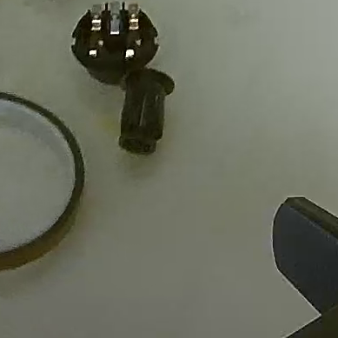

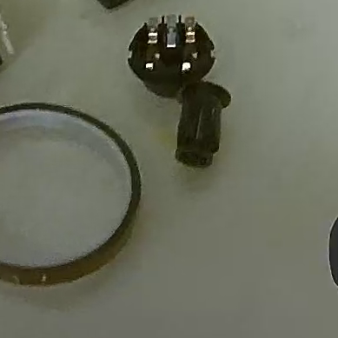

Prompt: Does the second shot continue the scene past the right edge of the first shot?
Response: No

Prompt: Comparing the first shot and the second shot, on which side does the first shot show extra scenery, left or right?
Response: Right

